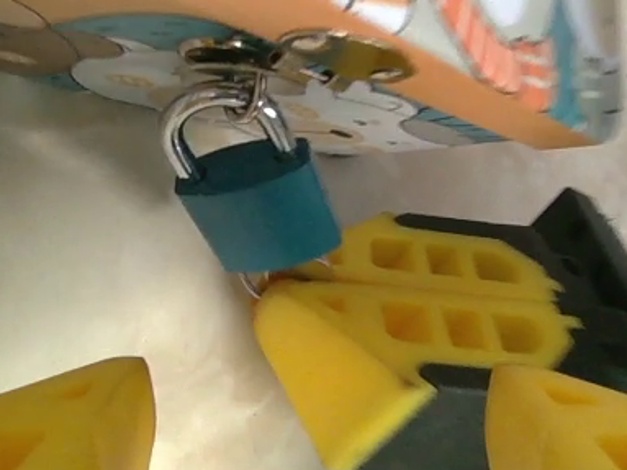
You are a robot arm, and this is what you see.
what sideways move puts the gripper in line with the padlock at (254, 195) (millimeters)?
11 to the left

Tell me how far into the scene the padlock at (254, 195) sits, measured from the camera. Use millimeters.
109

